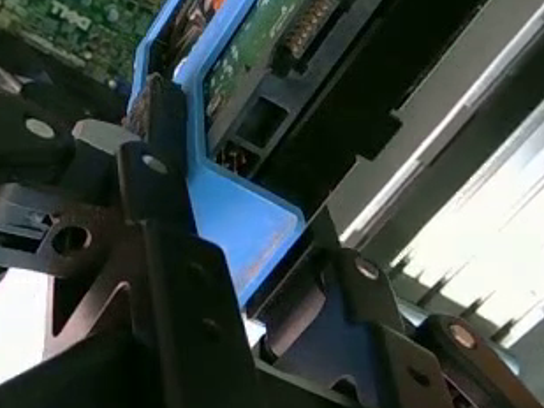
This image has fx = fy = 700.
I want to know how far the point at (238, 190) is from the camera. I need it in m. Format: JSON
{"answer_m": 0.132}
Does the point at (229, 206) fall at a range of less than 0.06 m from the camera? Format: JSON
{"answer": false}
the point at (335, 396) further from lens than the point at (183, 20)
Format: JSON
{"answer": false}
